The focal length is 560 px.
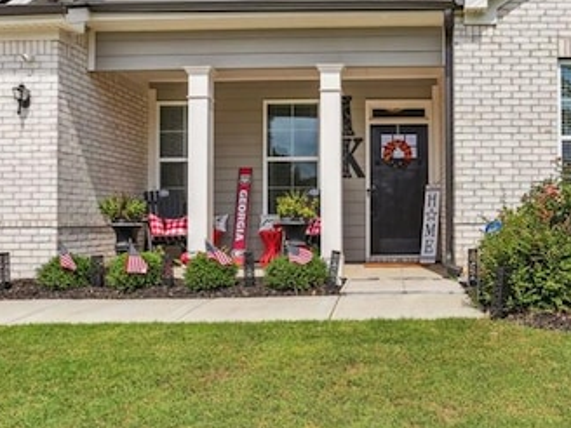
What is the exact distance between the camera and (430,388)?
3.40 m

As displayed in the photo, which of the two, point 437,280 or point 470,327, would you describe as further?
point 437,280

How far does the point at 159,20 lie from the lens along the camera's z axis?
7.63 meters

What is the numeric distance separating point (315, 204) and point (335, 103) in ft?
5.89

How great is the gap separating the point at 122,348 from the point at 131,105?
18.6 feet

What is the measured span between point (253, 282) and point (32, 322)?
2399 mm

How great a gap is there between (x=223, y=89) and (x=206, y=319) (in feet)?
17.4

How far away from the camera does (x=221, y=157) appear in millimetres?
9830

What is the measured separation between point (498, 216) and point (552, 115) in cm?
147

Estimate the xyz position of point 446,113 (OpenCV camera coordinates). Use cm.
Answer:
(207, -129, 700)

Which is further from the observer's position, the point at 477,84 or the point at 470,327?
the point at 477,84

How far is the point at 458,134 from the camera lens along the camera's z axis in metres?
6.76

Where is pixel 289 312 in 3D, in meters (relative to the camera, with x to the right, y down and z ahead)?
(0.06, 0.97, 5.61)

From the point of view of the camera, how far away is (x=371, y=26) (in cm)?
739

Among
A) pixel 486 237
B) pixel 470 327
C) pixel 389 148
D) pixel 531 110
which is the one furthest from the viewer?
pixel 389 148

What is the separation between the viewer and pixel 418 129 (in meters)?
9.25

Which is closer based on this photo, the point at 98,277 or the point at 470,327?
the point at 470,327

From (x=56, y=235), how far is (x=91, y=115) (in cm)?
178

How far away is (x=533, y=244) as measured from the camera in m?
4.98

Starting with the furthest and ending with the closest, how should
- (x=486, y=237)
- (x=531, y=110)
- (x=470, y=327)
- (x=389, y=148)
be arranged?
1. (x=389, y=148)
2. (x=531, y=110)
3. (x=486, y=237)
4. (x=470, y=327)

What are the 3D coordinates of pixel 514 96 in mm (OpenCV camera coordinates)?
(2821, -1456, 6608)

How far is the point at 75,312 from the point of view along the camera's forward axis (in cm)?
612

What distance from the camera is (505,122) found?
6.63 meters
